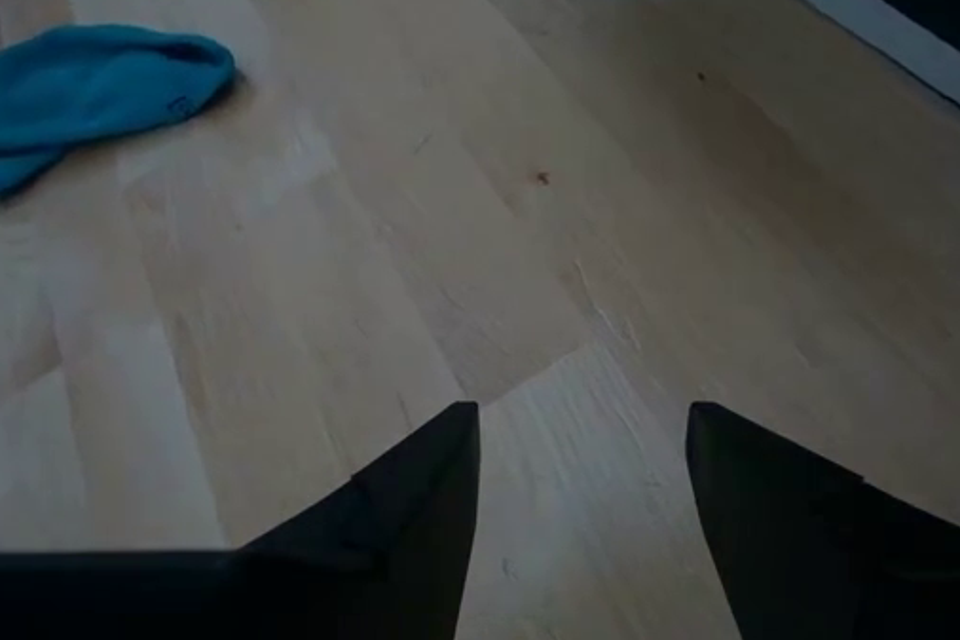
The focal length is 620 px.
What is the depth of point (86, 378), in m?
0.234
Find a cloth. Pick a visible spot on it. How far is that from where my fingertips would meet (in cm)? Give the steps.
Where the fingertips would meet: at (581, 425), depth ~ 10.9 cm
Cloth: at (92, 82), depth ~ 27.5 cm
Forward = object depth - fingertip depth = 27.5 - 10.9 = 16.6 cm
Right of the fingertips ~ -20.4 cm
Down from the fingertips ~ -12.5 cm
Distance = sqrt(forward**2 + right**2 + down**2) = sqrt(16.6**2 + (-20.4)**2 + (-12.5)**2) = 29.1 cm
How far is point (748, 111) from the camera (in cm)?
21.4
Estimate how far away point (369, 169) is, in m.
0.245
